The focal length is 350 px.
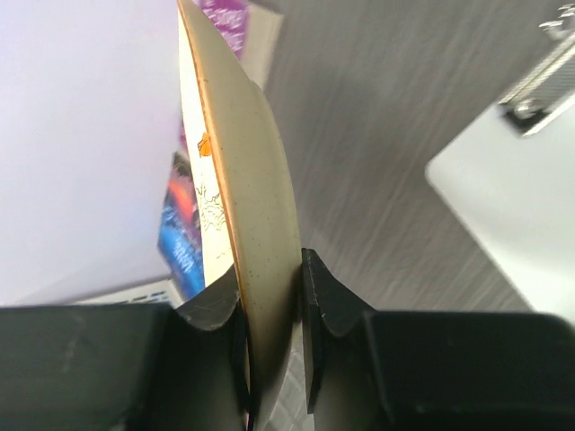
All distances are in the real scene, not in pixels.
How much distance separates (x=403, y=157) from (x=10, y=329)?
265 millimetres

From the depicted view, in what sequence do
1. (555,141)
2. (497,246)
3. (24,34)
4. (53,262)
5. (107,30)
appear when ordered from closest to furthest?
(555,141)
(497,246)
(24,34)
(107,30)
(53,262)

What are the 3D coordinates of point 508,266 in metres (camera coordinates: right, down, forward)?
(0.137, 0.032, 0.218)

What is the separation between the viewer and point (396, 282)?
28.5 centimetres

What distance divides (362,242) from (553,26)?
0.190 meters

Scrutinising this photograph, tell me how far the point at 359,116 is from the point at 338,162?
0.045 metres

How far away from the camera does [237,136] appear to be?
0.316 ft

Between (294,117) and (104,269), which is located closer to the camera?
(294,117)

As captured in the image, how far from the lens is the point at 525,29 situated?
0.197 meters

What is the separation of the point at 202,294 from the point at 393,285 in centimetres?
22.6

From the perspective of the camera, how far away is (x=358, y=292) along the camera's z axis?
1.041ft

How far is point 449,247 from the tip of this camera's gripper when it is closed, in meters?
0.153

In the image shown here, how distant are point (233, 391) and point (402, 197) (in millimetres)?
235

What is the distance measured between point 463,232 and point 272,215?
182 millimetres

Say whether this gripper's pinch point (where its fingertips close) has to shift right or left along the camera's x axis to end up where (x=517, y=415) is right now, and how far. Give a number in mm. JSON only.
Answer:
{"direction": "right", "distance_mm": 21}

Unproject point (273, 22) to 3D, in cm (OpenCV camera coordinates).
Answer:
(-1.5, -18.9, 34.4)

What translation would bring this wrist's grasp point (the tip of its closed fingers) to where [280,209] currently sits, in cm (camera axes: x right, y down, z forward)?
(0.0, -2.0, -3.7)

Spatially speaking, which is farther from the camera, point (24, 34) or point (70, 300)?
point (70, 300)

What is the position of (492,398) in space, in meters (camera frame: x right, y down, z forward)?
(0.017, 0.015, 0.029)

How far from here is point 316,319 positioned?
7.5 cm

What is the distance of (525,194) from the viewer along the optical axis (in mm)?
206

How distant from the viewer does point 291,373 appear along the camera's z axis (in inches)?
16.09

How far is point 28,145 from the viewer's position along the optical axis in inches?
15.55

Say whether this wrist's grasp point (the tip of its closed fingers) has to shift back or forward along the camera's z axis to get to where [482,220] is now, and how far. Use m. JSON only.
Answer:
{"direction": "forward", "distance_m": 0.076}

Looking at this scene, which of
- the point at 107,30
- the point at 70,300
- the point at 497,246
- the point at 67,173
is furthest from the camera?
the point at 70,300

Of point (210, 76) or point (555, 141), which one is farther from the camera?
point (555, 141)

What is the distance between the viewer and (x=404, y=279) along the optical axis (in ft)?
0.916
